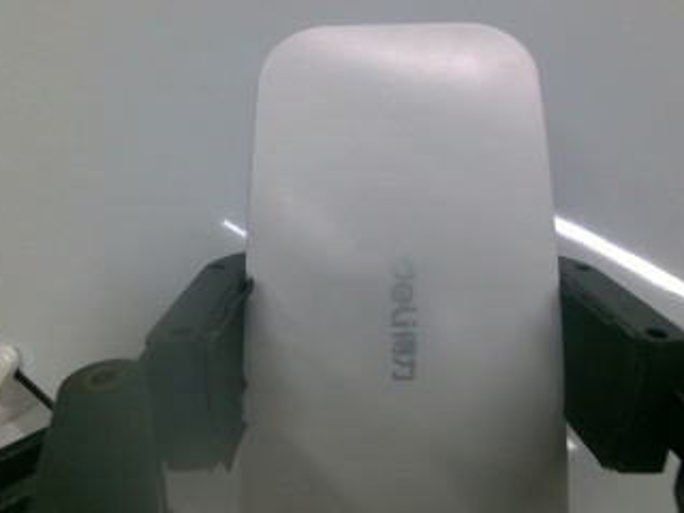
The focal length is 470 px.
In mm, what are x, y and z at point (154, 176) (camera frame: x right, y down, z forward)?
(-68, -29, 170)

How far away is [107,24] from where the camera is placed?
18.6 cm

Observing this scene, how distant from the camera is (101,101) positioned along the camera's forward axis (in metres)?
0.18

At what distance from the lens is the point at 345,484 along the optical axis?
0.260ft

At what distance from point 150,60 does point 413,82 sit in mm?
131

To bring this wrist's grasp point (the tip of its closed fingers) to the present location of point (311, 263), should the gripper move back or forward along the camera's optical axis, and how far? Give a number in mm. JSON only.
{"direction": "back", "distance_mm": 28}

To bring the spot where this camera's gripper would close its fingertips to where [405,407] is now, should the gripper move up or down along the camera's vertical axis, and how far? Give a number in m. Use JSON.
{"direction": "down", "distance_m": 0.019}

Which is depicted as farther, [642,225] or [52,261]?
[52,261]

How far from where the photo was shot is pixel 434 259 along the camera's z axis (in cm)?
8.3

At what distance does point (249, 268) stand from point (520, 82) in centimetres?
6.3

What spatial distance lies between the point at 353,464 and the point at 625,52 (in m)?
0.15

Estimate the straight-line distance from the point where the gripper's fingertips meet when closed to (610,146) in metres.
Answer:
0.09

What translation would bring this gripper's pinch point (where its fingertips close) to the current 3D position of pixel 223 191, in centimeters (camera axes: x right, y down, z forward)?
(-5.3, -2.9, 5.1)

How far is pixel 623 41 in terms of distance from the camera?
0.15 meters

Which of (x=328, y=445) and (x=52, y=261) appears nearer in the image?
(x=328, y=445)

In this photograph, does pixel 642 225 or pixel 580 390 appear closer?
pixel 580 390

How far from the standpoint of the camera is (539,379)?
0.261 ft

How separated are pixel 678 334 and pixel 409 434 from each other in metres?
0.04

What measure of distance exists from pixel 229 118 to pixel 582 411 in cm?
14.3

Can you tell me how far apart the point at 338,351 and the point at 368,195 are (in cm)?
2.9

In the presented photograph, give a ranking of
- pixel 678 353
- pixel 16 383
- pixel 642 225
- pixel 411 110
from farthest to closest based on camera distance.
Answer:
1. pixel 16 383
2. pixel 642 225
3. pixel 411 110
4. pixel 678 353

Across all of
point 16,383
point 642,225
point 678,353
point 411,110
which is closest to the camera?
point 678,353

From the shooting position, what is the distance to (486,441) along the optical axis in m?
0.08

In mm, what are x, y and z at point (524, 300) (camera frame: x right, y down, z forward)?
(32, 8, 82)

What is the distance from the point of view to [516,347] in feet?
0.26

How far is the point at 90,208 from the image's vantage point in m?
0.17

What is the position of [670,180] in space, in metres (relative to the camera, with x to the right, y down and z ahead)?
(0.102, -0.024, 0.141)
